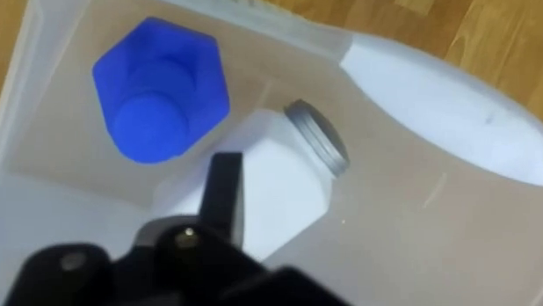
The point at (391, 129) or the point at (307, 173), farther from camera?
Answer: the point at (391, 129)
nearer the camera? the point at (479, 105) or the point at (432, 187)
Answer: the point at (479, 105)
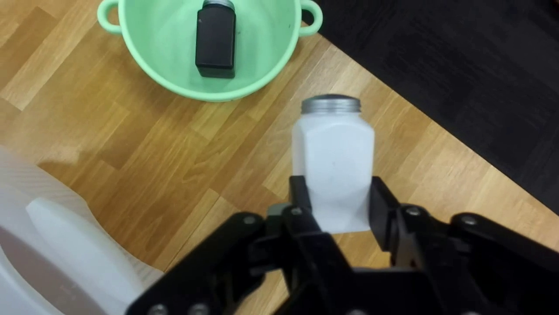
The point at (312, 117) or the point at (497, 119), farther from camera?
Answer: the point at (497, 119)
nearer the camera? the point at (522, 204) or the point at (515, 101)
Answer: the point at (522, 204)
